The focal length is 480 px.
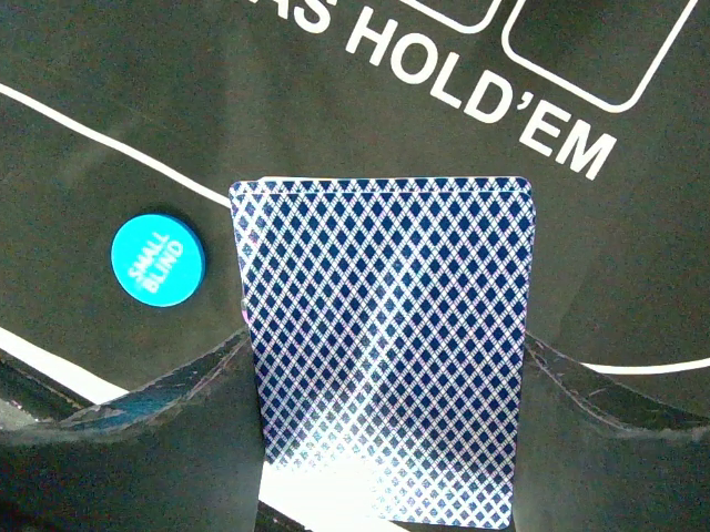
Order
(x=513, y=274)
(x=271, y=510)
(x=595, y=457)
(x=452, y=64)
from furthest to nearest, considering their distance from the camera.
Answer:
(x=271, y=510), (x=452, y=64), (x=513, y=274), (x=595, y=457)

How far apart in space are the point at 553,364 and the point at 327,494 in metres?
0.066

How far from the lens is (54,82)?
0.252m

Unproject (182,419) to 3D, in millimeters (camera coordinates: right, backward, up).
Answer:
(-28, -79, -25)

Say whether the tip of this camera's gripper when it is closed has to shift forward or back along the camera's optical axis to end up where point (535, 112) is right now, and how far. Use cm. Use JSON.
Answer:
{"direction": "forward", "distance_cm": 7.5}

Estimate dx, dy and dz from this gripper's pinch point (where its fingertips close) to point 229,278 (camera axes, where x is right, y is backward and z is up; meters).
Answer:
(-0.076, -0.115, 0.011)

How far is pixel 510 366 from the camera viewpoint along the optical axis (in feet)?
0.342

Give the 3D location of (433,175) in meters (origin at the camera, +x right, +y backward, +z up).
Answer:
(0.039, -0.237, 0.045)

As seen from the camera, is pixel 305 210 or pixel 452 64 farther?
pixel 452 64

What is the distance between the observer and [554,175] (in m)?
0.229

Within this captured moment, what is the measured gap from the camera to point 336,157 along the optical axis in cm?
24.1

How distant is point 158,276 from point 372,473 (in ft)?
0.616

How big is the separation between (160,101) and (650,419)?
0.253 metres

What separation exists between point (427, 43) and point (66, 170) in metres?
0.199

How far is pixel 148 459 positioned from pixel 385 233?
0.195ft

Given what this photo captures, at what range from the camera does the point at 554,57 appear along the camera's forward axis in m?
0.217

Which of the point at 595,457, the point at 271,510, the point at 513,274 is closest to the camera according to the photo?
the point at 595,457

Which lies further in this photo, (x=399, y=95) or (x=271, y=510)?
(x=271, y=510)

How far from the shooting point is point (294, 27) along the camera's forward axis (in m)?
0.230

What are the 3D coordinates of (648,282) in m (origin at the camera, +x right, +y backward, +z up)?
(0.150, -0.233, -0.008)

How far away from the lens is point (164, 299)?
265mm

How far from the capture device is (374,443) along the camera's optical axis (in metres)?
0.114

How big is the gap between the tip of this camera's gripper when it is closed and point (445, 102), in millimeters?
130

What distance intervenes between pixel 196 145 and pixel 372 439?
7.49 inches

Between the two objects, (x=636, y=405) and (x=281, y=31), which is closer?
(x=636, y=405)

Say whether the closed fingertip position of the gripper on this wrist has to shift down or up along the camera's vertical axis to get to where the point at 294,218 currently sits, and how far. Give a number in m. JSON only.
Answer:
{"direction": "up", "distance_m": 0.028}

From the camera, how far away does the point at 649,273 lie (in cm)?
23.2
